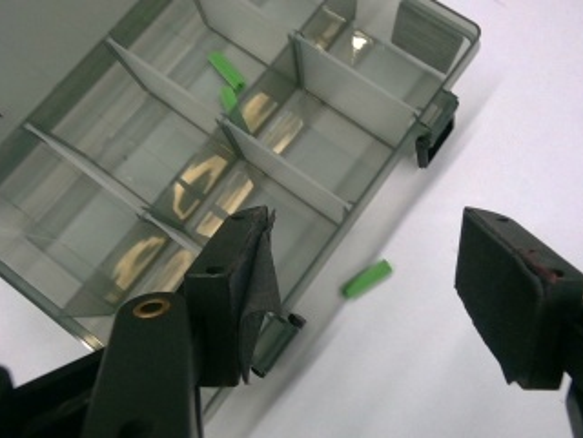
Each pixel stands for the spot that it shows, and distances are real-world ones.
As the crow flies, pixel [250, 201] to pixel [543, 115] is 158 mm.
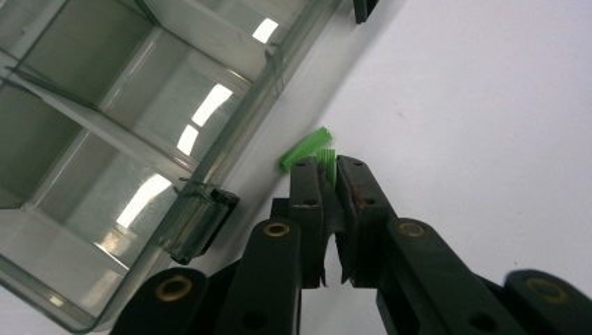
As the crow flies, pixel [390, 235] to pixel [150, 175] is 103 mm.
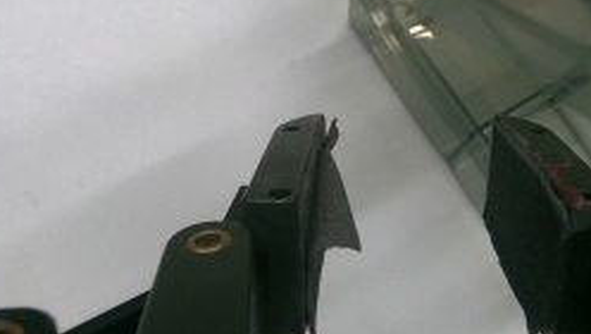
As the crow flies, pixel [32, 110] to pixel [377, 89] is 115 mm.
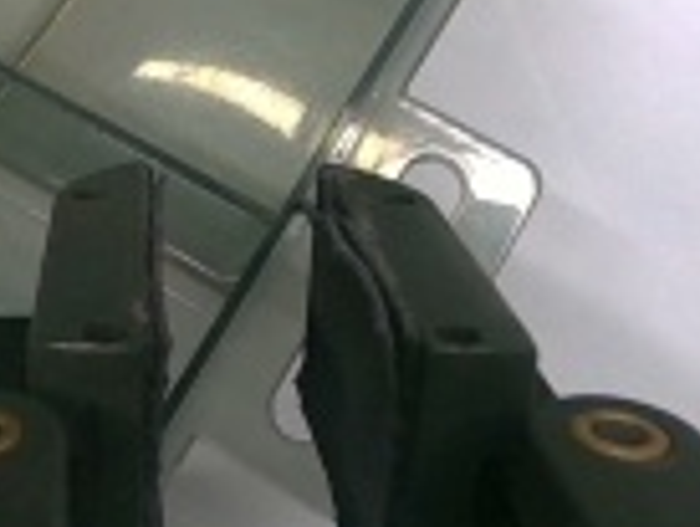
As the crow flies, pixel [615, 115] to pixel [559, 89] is 8 mm.
